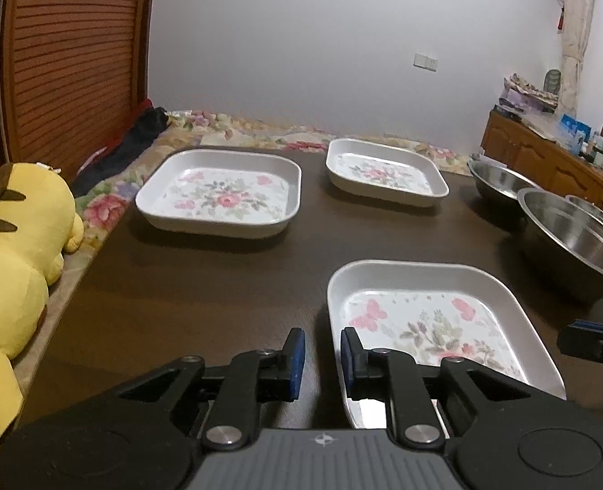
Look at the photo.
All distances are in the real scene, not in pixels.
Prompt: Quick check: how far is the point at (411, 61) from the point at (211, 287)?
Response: Roughly 2157mm in a straight line.

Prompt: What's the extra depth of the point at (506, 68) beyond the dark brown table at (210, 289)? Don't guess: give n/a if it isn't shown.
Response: It's 1574mm farther away.

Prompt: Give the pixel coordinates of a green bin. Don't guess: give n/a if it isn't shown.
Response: n/a

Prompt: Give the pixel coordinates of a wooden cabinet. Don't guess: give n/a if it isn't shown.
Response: (570, 162)

